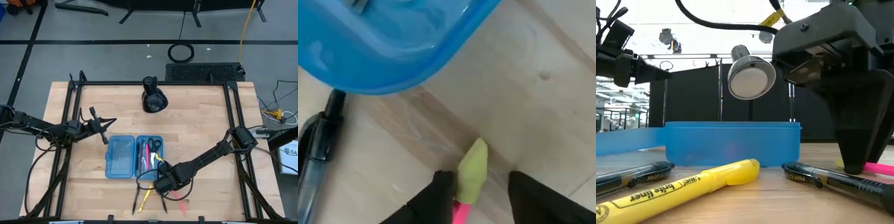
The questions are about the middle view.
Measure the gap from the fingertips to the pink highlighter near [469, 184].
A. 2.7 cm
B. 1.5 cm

B

